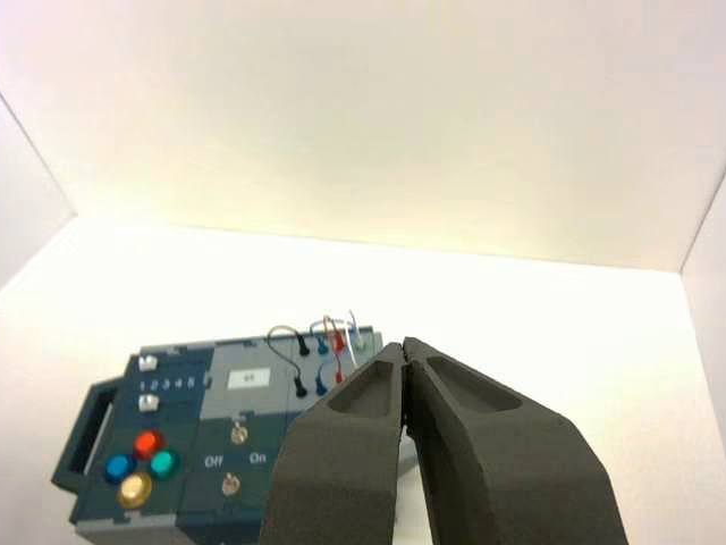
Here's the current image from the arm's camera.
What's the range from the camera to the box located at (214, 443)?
Looks like 51.6 centimeters.

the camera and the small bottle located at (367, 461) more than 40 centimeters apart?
This image doesn't seem to have a small bottle in it.

